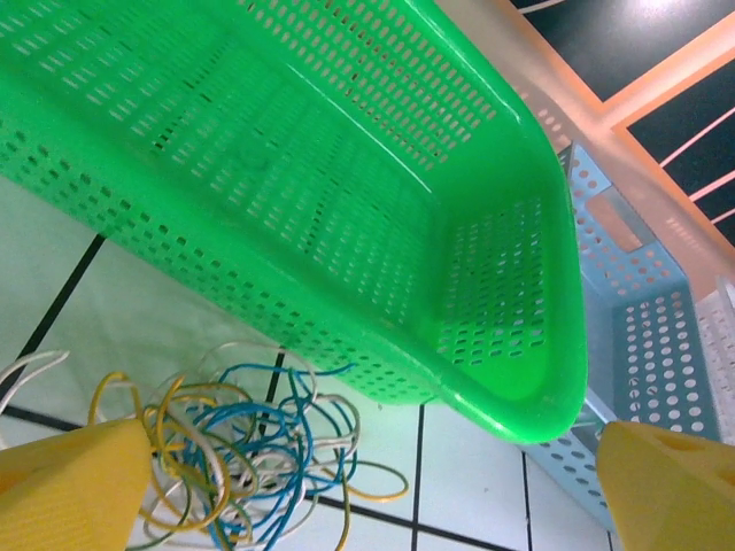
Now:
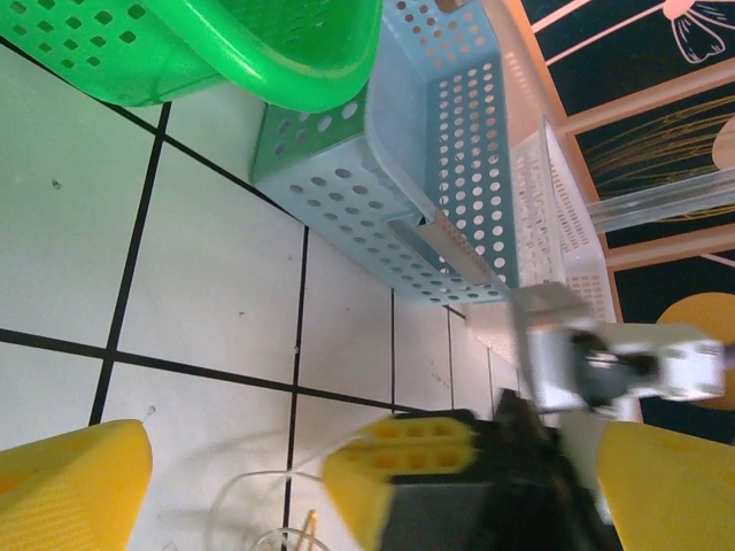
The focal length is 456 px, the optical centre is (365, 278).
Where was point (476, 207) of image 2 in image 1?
[666, 374]
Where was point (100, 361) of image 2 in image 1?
[410, 530]
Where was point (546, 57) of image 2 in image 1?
[710, 218]
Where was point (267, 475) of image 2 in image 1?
out of view
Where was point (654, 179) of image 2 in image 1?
out of view
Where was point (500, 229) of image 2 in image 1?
[697, 397]
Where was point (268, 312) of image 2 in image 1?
[503, 488]
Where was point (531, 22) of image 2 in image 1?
[687, 194]
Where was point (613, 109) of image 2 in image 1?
out of view
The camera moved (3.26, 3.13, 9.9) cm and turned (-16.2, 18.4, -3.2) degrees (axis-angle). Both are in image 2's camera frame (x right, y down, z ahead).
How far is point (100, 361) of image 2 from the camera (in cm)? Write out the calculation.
Same point in image 1: (410, 530)
Lens distortion: small
Without the rotation = (410, 530) rotated by (16.2, -18.4, 3.2) degrees = (254, 382)
Disparity in x = 254 − 100 = 154 px
Pixels from centre = 254 − 365 = -111 px
Depth = (focal length × move right − pixels from centre × move ahead) / disparity = (456 × 3.26 − (-111) × 9.9) / 154 = (1486.56 − (-1098.9)) / 154 = 2585.46 / 154 = 16.8 cm
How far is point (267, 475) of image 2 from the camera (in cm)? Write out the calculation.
Same point in image 1: out of view, so can't triangulate
Depth ≈ 21.5 cm
